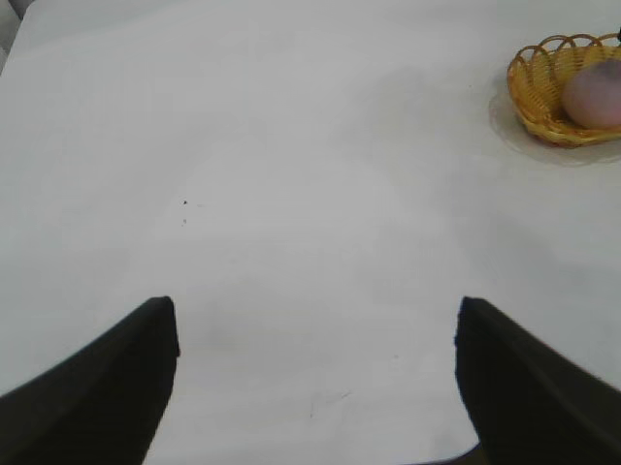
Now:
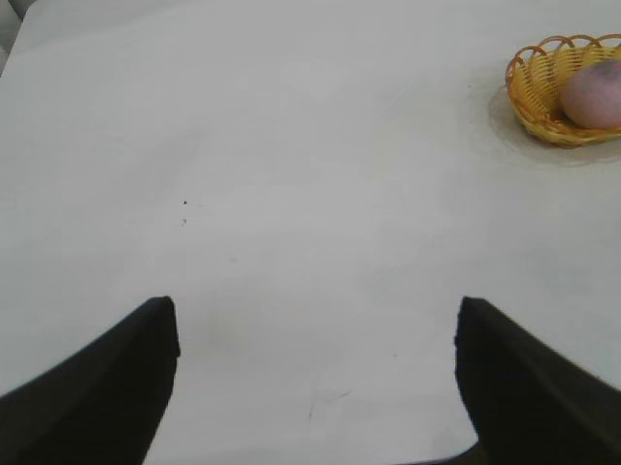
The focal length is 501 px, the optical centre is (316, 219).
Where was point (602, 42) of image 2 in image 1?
[603, 41]
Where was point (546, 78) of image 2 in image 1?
[548, 78]
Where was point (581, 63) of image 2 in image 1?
[583, 62]
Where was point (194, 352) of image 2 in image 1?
[193, 352]
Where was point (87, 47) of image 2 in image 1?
[87, 47]
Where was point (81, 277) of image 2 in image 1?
[79, 277]
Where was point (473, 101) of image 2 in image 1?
[473, 100]
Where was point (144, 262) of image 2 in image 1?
[143, 262]
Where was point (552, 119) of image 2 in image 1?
[553, 119]
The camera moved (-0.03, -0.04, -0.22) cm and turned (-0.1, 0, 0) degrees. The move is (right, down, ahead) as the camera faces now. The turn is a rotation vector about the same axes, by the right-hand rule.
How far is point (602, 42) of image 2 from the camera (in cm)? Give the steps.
Match in image 1: (603, 41)
Lens distortion: small
Without the rotation = (603, 41) rotated by (0.1, 0, 0) degrees = (603, 40)
Parallax in y = 40 - 42 = -2 px, too small to triangulate
Depth by eye ≈ 52.5 cm
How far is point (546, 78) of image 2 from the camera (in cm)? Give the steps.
Match in image 1: (548, 78)
Lens distortion: small
Without the rotation = (548, 78) rotated by (0.1, 0, 0) degrees = (548, 77)
Parallax in x = 548 - 546 = 2 px, too small to triangulate
Depth by eye ≈ 45.0 cm
